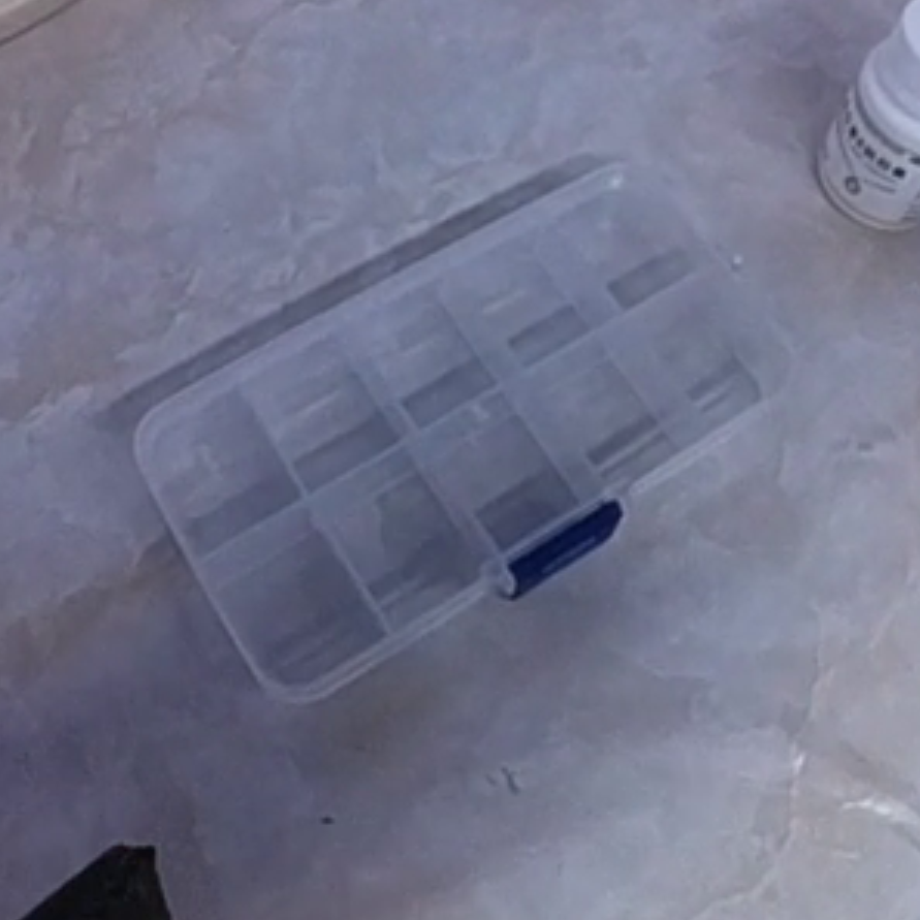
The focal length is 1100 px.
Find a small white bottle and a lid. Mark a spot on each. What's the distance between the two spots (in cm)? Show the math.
Small white bottle: pixel (918, 113), depth ≈ 23.4 cm
Lid: pixel (438, 444), depth ≈ 23.1 cm
Difference in the image plane ≈ 12.8 cm
Depth difference = 23.4 - 23.1 = 0.3 cm
Distance = √(difference in the image plane² + depth difference²) = √(12.8² + 0.3²) = 12.8 cm
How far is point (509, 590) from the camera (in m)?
0.213
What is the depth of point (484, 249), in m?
0.253
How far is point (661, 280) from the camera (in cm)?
25.7
